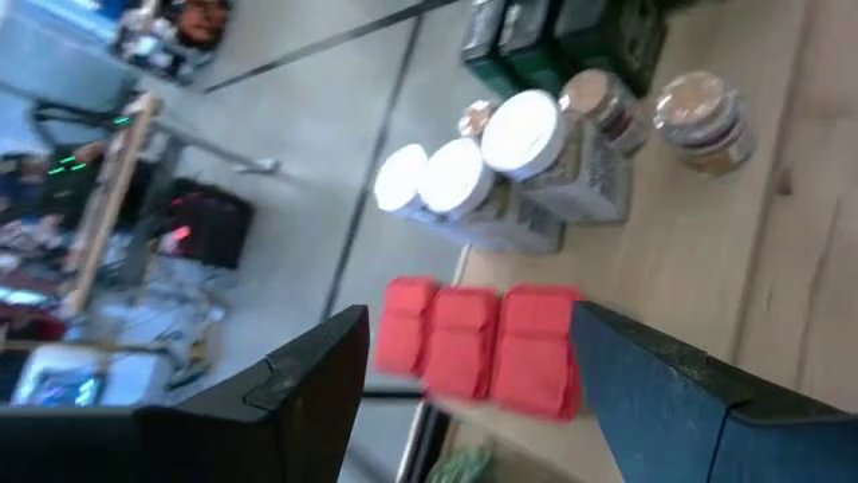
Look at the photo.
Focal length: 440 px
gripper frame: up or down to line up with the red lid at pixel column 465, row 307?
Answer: Down
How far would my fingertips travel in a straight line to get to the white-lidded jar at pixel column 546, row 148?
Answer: About 13.5 cm
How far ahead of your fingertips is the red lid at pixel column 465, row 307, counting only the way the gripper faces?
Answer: About 12.7 cm
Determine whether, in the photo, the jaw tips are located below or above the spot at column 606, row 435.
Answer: Above
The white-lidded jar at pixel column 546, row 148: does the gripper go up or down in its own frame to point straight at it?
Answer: Up
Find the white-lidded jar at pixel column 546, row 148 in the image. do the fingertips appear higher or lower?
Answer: Lower
